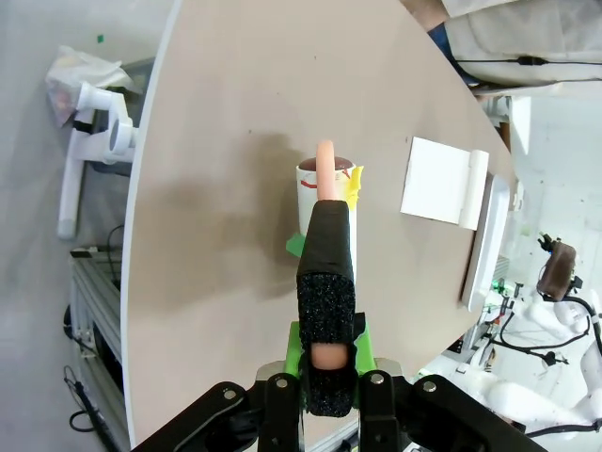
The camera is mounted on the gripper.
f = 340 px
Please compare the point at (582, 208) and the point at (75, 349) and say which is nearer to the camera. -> The point at (75, 349).
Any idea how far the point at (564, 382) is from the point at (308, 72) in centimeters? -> Around 391 cm.
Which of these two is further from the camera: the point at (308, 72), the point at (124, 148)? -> The point at (124, 148).
